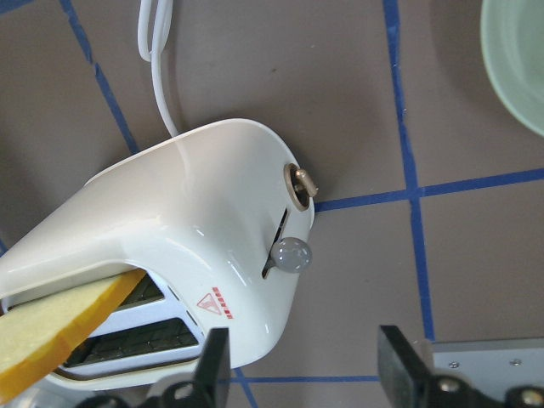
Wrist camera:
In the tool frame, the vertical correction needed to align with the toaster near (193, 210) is 1.9 in up.
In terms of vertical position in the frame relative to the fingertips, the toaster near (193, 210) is further up.
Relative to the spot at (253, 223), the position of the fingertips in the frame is lower.
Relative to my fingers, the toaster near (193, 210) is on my left.
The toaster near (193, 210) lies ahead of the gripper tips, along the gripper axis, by 2.8 in.
